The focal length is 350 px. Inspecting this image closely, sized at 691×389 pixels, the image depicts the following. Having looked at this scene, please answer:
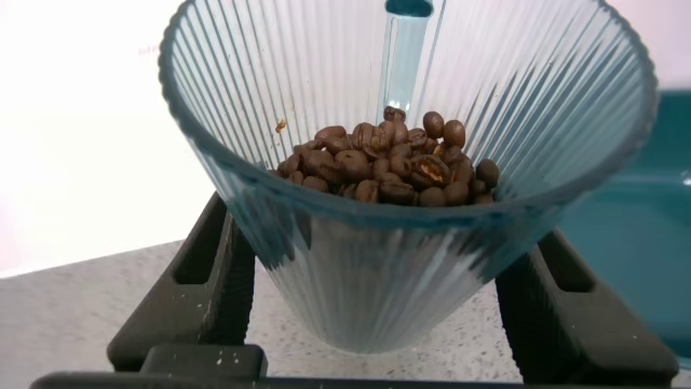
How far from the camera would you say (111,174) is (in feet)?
1.07

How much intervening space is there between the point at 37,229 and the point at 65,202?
7.0 centimetres

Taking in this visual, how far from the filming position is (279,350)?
31.7cm

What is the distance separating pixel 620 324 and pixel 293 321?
29.5 centimetres

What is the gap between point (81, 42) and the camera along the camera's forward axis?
23.0 centimetres

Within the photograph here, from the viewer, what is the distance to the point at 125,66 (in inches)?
9.70

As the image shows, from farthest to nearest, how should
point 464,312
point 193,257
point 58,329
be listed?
point 58,329, point 464,312, point 193,257

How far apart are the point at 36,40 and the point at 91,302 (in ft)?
0.97

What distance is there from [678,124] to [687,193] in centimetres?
6.3

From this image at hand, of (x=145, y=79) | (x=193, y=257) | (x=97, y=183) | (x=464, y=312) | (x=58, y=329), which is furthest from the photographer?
(x=58, y=329)

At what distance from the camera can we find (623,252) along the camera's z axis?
0.29 metres

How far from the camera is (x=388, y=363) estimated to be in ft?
0.94

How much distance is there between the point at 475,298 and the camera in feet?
0.98

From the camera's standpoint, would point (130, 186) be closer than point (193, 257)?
No

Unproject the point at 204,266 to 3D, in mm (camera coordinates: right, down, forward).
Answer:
(-33, 18, 85)

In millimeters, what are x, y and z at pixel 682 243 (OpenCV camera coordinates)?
(283, 41, 284)

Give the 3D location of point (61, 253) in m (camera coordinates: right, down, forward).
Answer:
(-0.338, 0.073, 0.420)

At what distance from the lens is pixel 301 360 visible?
1.008ft

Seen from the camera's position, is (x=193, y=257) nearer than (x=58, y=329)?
Yes

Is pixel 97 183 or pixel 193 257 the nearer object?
pixel 193 257

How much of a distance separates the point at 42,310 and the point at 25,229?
10.2cm

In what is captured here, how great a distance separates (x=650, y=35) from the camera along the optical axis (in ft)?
0.86

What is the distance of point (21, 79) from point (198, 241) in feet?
0.87
